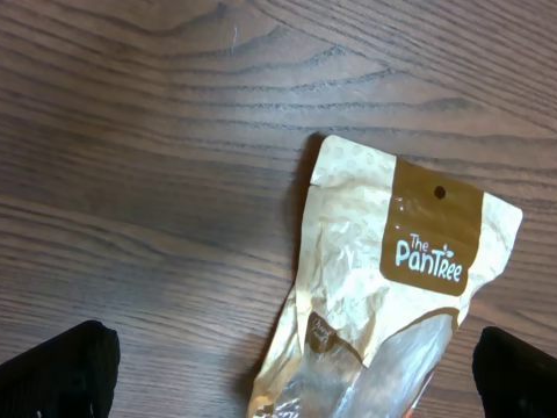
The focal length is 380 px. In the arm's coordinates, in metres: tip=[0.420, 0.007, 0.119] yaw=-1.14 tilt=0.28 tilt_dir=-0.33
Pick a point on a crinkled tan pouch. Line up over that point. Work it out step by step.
Crinkled tan pouch: at (409, 233)
Where the gripper would land: (247, 214)
Gap right in the picture ≈ 0.084 m
Gap up in the picture ≈ -0.007 m
Picture right, in the arm's axes = (cos(yaw), sin(yaw)) = (cos(-1.14), sin(-1.14)) = (0.418, -0.909)
Picture up, in the arm's axes = (-sin(yaw), cos(yaw)) = (0.909, 0.418)
Move = gap right × picture right + gap up × picture up = 0.084 × (0.418, -0.909) + (-0.007) × (0.909, 0.418) = (0.029, -0.079) m
Target = tip + move = (0.420, 0.007) + (0.029, -0.079) = (0.449, -0.072) m
Length of the move = √(0.029² + (-0.079)²) = 0.084 m
Lined up to begin with (within 0.02 m)? 0.084 ≥ 0.02, so no
